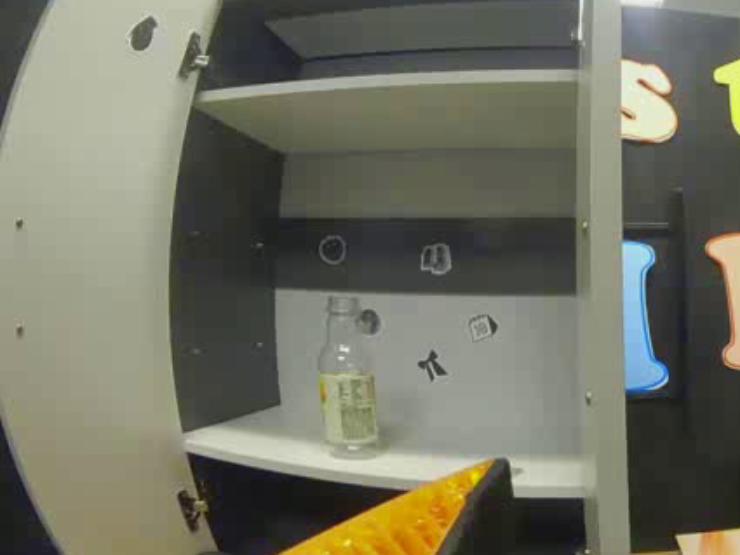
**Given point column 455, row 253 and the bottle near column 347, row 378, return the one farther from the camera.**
The more distant is point column 455, row 253.

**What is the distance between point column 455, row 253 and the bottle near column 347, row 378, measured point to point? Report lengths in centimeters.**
It's about 29.6 centimeters.

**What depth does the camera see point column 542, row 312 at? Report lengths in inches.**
The depth is 30.0 inches.

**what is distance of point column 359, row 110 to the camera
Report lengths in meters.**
The camera is 0.666 meters from point column 359, row 110.

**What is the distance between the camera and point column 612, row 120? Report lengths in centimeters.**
I'd say 28.3 centimeters.

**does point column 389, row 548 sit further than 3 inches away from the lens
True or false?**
True.

